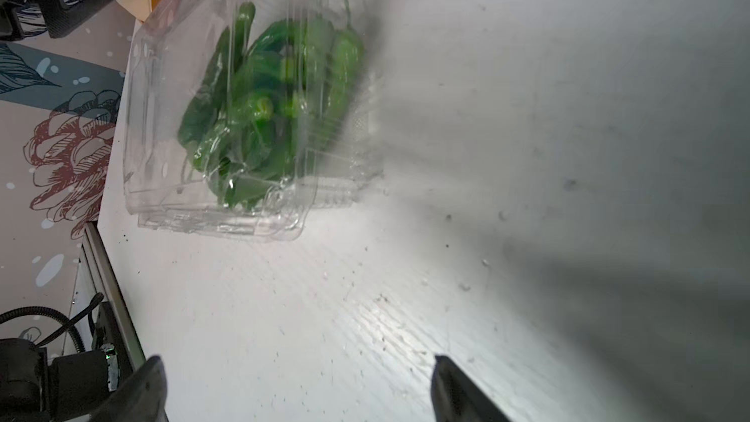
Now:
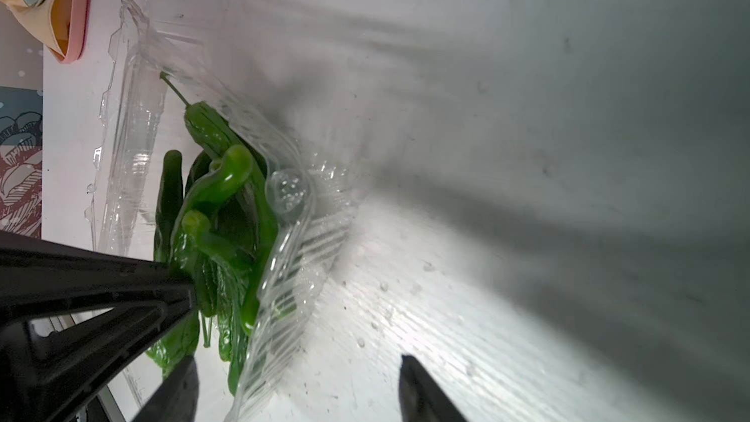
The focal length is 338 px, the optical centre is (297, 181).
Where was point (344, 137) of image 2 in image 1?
[460, 57]
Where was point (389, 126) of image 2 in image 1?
[519, 37]
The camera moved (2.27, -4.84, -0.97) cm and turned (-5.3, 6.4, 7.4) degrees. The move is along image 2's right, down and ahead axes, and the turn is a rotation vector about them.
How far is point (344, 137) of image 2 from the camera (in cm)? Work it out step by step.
In image 1: (460, 57)
Lens distortion: small, but non-square pixels can throw off triangulation
Depth by eye ≈ 14.7 cm
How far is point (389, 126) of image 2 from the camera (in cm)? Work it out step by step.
In image 1: (519, 37)
Lens distortion: small, but non-square pixels can throw off triangulation
Depth by eye ≈ 13.4 cm
